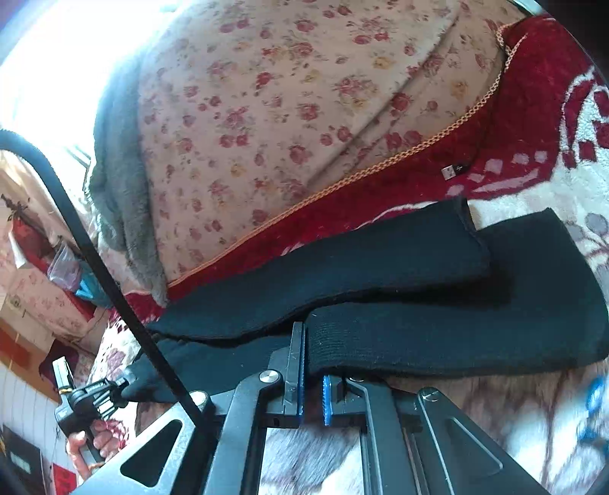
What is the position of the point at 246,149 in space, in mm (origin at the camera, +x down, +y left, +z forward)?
(-180, 90, 309)

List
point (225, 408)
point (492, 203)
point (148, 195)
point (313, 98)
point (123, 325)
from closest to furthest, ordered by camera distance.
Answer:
point (225, 408) → point (492, 203) → point (313, 98) → point (148, 195) → point (123, 325)

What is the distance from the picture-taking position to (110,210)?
0.436 metres

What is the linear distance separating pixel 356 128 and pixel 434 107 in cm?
10.3

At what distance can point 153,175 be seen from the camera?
0.406m

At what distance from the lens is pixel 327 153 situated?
0.269 m

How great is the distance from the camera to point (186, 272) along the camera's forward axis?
479 mm

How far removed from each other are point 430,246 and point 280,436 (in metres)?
0.146

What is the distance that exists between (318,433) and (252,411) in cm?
7.8

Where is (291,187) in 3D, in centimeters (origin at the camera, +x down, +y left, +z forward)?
(-11.4, 2.1, 30.9)

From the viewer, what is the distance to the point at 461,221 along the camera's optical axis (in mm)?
114

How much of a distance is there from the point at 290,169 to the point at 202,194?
179 millimetres

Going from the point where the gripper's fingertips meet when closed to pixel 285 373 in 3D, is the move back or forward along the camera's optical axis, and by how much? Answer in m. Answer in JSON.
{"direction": "back", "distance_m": 0.048}

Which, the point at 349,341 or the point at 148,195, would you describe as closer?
the point at 349,341

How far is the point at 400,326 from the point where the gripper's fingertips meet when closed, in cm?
5.4

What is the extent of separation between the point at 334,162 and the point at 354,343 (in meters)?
0.246

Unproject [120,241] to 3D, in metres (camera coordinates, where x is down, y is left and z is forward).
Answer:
(-0.080, 0.528, 0.511)

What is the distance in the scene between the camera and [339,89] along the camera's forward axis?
0.229 meters

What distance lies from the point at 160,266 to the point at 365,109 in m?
0.548

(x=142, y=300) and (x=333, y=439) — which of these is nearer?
(x=333, y=439)

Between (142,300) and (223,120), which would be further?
(142,300)

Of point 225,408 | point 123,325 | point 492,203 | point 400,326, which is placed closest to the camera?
point 225,408

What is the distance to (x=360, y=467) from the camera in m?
0.088

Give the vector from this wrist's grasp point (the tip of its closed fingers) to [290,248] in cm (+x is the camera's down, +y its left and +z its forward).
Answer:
(-6.3, 2.1, 16.8)

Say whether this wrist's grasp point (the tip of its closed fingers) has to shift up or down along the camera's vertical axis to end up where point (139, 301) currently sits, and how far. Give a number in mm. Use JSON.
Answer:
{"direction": "down", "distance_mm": 64}

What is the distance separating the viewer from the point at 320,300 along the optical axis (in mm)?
133

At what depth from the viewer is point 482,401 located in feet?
0.249
